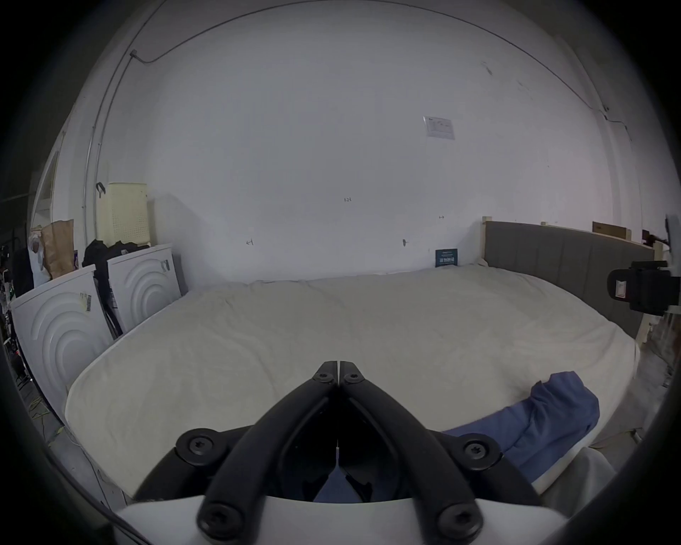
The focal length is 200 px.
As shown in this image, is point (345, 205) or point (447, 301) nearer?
point (447, 301)

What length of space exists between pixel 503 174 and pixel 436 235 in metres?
0.821

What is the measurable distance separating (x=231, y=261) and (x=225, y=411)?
112.2 centimetres

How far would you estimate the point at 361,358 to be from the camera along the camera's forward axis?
46.2cm

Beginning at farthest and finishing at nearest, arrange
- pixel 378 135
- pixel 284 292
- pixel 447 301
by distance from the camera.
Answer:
1. pixel 378 135
2. pixel 284 292
3. pixel 447 301

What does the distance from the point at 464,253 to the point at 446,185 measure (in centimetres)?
48.4

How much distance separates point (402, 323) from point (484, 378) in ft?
1.011

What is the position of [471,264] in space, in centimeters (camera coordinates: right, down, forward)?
(87.3, -5.8, 117.1)

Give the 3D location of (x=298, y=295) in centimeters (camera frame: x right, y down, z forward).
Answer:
(-19.5, 10.0, 92.3)

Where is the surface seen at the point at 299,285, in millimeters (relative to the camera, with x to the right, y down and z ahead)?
(-226, 63, 1079)

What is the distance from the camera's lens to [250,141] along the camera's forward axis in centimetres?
103.9

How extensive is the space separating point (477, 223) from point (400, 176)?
0.659 meters

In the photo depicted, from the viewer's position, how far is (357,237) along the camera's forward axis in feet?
3.984

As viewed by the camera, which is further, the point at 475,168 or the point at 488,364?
the point at 475,168

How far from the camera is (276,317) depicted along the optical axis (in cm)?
70.1

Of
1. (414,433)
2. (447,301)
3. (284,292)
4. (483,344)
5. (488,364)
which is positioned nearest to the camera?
(414,433)

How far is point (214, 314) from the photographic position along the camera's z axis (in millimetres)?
725

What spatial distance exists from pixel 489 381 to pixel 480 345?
0.439ft

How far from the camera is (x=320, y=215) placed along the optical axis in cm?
117.8

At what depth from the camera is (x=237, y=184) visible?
3.644ft

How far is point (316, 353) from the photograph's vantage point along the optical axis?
48.9cm

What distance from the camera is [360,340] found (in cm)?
53.4

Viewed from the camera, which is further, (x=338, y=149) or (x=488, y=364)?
(x=338, y=149)
